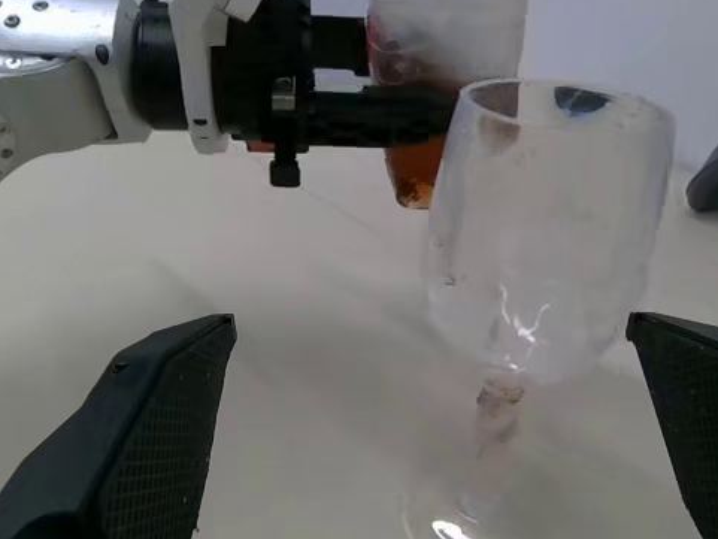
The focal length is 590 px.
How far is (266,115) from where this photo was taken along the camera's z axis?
0.245 metres

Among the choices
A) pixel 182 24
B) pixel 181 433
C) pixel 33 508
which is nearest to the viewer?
pixel 33 508

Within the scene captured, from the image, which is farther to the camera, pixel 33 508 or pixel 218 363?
pixel 218 363

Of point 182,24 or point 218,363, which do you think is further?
point 182,24

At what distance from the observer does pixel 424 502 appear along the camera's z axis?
10.40 inches

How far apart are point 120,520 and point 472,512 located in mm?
227

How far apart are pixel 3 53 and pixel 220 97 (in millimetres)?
83

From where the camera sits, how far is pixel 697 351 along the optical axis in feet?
0.269

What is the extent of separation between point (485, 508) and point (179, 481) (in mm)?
216

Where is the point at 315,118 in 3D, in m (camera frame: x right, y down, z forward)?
(-0.018, -0.063, 0.247)

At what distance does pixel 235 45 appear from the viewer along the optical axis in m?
0.231

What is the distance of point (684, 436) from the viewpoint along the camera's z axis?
0.085 m

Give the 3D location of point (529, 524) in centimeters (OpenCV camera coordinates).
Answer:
(7.5, 11.2, 25.3)

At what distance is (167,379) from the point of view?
0.075 m

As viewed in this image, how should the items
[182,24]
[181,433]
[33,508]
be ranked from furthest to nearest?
[182,24]
[181,433]
[33,508]

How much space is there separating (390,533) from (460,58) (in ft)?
0.659

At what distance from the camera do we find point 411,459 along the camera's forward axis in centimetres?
28.5

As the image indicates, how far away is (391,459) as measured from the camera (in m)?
0.285

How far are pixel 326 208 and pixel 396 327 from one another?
0.189 m

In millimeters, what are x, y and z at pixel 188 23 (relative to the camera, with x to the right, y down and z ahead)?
(-61, -88, 212)

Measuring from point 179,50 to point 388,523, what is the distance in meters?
0.212

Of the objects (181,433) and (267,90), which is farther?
(267,90)

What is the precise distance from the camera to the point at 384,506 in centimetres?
26.2
